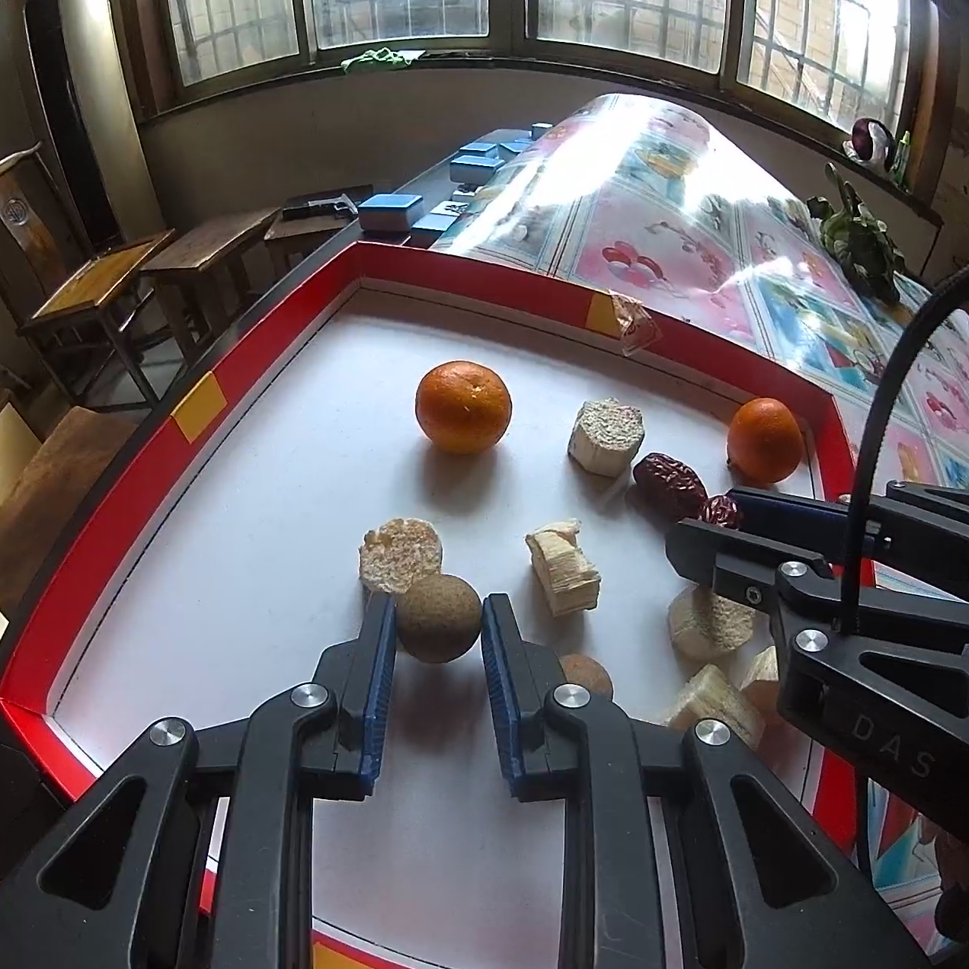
Width of the orange at (x=465, y=407) please.
(a) 7.8 centimeters (b) 5.0 centimeters (c) 12.0 centimeters (d) 3.2 centimeters
-> (d)
What's the depth to the orange at (x=465, y=407)?
(a) 31.2 centimeters (b) 15.0 centimeters
-> (b)
